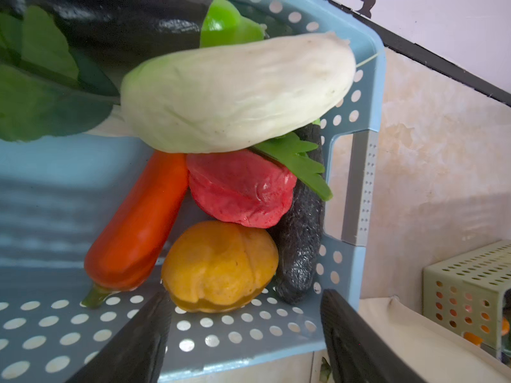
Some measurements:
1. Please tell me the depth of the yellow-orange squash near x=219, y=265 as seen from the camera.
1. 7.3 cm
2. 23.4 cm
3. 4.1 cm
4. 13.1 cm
4
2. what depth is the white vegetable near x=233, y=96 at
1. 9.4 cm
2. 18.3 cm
1
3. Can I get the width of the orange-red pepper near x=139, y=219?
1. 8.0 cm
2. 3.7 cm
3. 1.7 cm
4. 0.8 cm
2
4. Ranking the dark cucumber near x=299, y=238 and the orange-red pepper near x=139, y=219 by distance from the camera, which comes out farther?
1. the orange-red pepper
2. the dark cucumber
2
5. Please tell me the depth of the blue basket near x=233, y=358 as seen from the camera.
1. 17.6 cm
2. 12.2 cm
2
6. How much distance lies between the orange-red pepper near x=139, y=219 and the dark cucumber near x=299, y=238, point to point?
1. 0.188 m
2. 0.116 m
2
